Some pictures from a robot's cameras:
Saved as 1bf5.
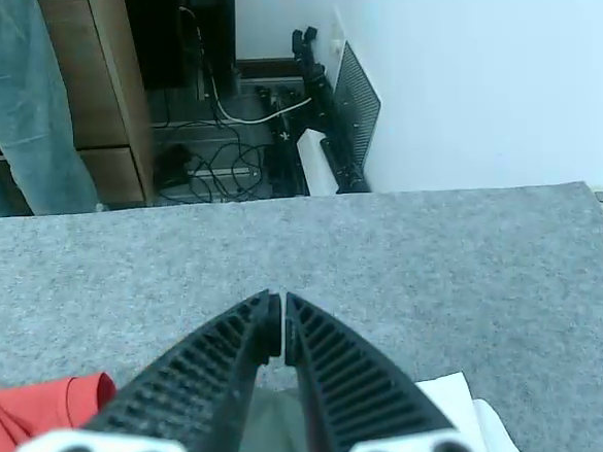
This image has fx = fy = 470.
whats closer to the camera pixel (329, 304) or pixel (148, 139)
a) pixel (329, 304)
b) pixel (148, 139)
a)
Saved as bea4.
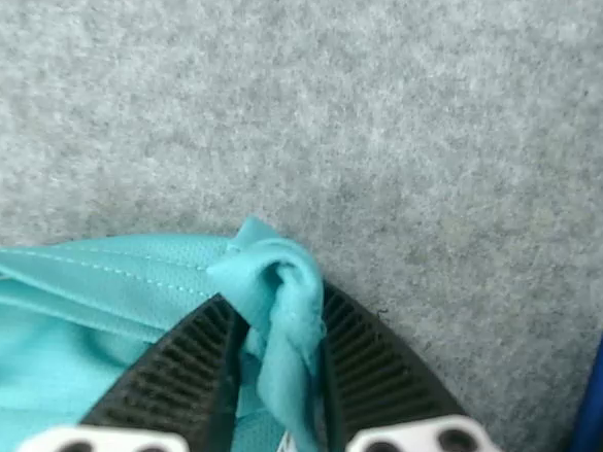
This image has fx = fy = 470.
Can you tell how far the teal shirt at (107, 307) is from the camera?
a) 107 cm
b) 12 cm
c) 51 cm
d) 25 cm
b)
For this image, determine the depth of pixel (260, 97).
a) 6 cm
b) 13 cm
b)
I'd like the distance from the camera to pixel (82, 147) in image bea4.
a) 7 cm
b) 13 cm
b)
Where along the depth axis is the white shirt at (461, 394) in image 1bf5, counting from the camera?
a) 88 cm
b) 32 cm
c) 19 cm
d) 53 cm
b)
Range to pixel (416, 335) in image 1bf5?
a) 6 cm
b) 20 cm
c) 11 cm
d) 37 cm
d)
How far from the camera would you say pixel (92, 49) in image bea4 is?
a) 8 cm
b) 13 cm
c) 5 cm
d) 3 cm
b)
